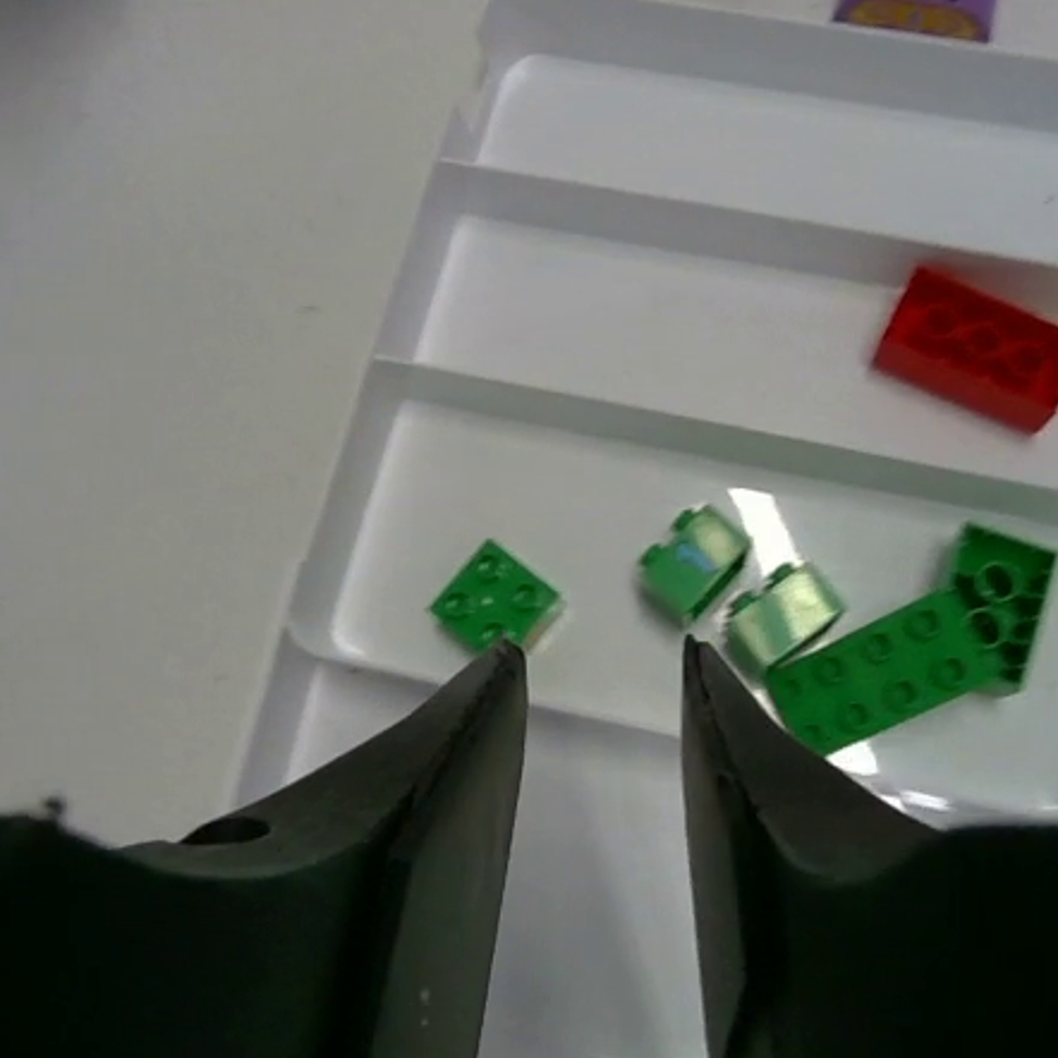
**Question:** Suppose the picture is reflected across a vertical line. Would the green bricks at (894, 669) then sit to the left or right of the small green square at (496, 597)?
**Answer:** left

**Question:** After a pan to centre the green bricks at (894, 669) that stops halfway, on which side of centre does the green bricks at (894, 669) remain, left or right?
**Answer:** right

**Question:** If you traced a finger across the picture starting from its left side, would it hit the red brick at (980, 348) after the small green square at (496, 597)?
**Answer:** yes

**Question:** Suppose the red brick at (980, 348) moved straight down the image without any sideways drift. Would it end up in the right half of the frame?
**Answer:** yes

